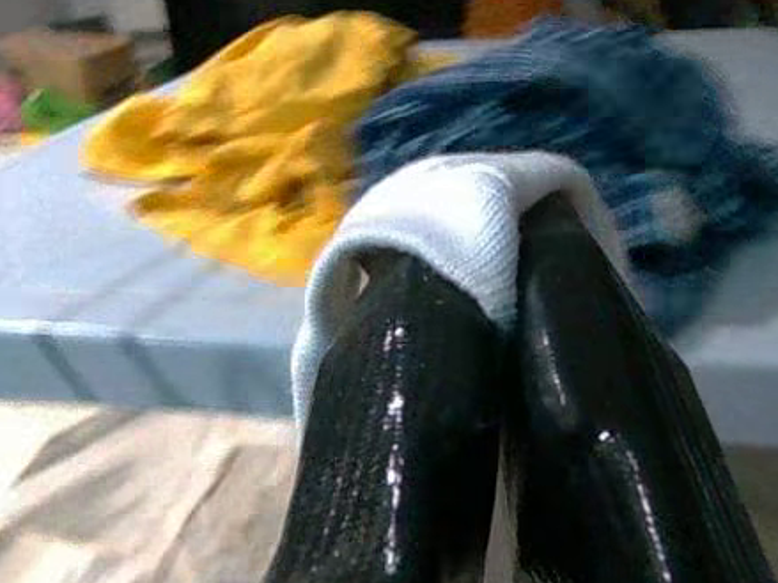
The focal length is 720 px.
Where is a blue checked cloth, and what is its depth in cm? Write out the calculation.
Location: (637, 112)
Opposite edges: (430, 74), (762, 231)
Apparent size = √((762 − 430)² + (231 − 74)²) = 367 px
Real size ≈ 18.6 cm
Depth = focal length × real size ÷ apparent size = 720 × 18.6 ÷ 367 = 36.5 cm
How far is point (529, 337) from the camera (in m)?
0.064
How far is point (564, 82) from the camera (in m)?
0.346
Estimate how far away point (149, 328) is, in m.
0.336
